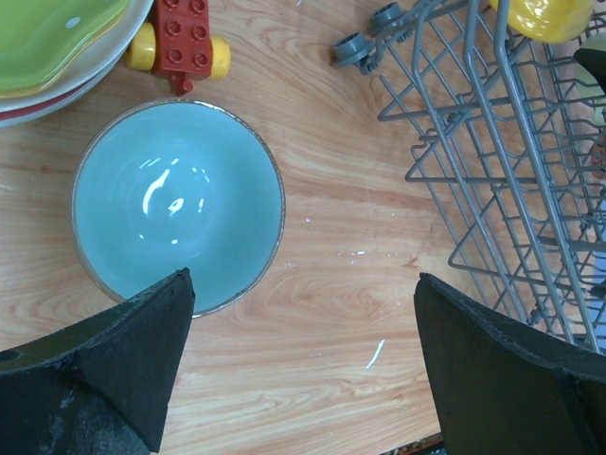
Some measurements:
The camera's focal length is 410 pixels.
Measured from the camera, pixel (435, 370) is 12.4 cm away.
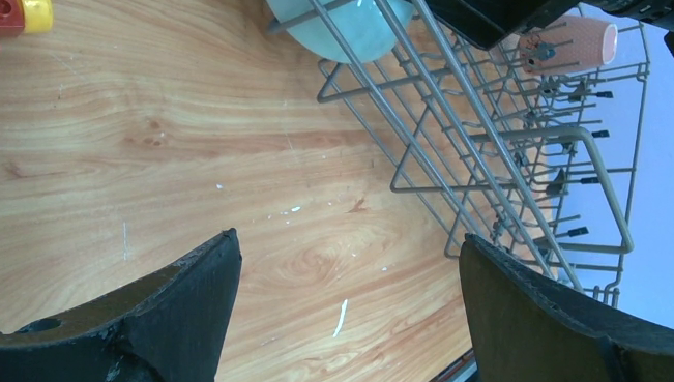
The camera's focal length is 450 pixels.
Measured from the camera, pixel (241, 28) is 33.1 cm away.
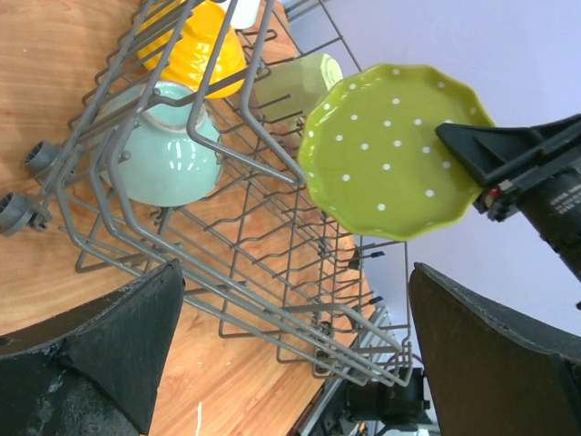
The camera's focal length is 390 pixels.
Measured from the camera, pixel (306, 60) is 54.3 cm away.
